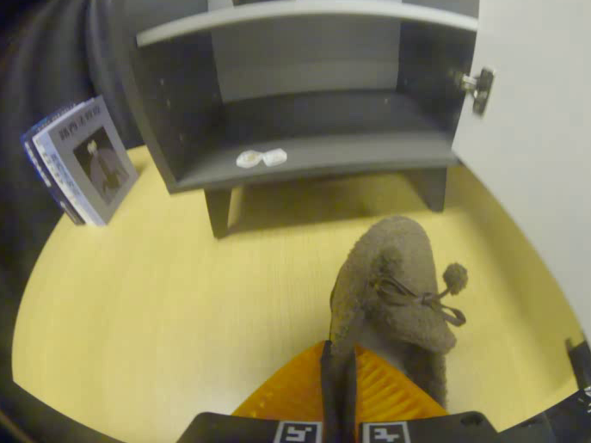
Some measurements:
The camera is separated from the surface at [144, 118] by 24.0 centimetres.
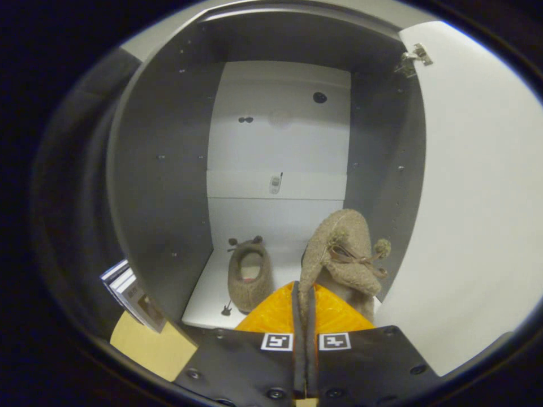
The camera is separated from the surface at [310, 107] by 39.9 centimetres.
